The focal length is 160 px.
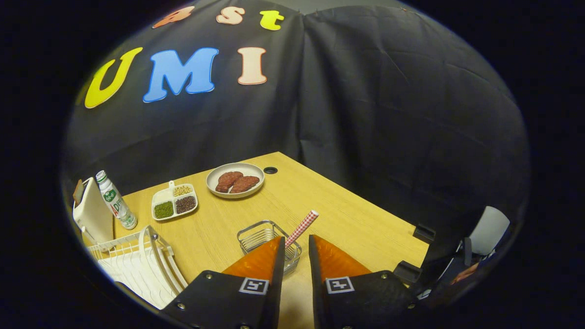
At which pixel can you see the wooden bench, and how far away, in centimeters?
[324,208], 41.0 centimeters

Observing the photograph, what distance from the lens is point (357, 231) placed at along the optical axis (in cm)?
32.9

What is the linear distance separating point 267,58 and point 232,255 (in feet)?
3.30

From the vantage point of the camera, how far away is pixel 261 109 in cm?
81.1

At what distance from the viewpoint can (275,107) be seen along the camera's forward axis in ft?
2.84

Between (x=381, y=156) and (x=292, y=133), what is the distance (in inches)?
21.84

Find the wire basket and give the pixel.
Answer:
[267,237]

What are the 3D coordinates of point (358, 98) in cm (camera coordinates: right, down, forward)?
(31.6, -37.7, 68.3)

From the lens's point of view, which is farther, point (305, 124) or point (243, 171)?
point (305, 124)

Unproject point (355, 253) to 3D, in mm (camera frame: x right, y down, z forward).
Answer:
(133, 213, 270)

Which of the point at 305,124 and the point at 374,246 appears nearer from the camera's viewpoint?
the point at 374,246

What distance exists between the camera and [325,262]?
0.09 meters

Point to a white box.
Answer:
(91, 213)

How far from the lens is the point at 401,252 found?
24.9 centimetres

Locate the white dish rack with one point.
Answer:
(137, 259)

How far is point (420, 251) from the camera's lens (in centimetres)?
23.2

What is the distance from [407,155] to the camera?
1.889 ft

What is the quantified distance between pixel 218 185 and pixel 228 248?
0.24 metres

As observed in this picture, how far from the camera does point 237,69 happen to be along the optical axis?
0.64m

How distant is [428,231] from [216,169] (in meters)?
0.70

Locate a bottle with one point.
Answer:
(115, 200)
